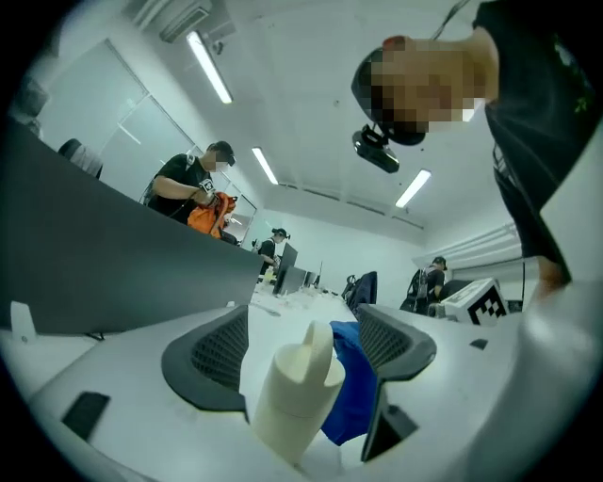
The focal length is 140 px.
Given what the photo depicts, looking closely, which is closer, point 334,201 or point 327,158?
point 327,158

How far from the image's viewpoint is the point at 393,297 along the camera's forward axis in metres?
3.099

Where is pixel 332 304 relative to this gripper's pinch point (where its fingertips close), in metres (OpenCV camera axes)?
(0.253, 0.560, 1.139)

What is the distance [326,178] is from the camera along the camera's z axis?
354.0 centimetres

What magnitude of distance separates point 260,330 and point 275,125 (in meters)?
3.294

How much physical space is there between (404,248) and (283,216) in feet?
11.686

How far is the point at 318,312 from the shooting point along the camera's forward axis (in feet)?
2.862

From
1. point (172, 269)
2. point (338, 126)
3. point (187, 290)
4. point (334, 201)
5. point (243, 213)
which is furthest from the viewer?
point (334, 201)

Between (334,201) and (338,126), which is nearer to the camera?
(338,126)

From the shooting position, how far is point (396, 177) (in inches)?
101.04

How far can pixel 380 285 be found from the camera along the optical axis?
3.241m

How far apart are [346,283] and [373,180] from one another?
8.387 feet

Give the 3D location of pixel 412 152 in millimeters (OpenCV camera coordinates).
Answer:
(1861, -1507, 1872)

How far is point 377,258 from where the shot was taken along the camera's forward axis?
3454 millimetres

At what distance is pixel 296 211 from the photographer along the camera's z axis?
162.68 inches

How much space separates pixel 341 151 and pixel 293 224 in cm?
225.3

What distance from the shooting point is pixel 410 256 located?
3340mm

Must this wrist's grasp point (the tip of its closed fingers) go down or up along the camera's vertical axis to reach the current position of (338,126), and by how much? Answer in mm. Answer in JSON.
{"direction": "up", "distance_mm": 2013}

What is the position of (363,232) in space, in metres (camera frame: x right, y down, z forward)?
(1.609, -0.170, 3.708)

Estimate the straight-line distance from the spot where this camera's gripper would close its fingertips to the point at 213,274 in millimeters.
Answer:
353

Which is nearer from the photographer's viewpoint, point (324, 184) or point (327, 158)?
point (327, 158)

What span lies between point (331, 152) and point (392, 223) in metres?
2.594

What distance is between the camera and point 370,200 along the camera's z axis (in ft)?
12.248

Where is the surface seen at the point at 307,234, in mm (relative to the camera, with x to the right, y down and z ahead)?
(95, -119, 3867)

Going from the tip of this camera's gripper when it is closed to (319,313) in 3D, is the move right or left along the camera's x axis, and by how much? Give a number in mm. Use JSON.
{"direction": "right", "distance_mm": 91}

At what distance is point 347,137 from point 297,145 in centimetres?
112.0

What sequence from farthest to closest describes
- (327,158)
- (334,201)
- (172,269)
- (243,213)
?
(334,201) > (243,213) > (327,158) > (172,269)
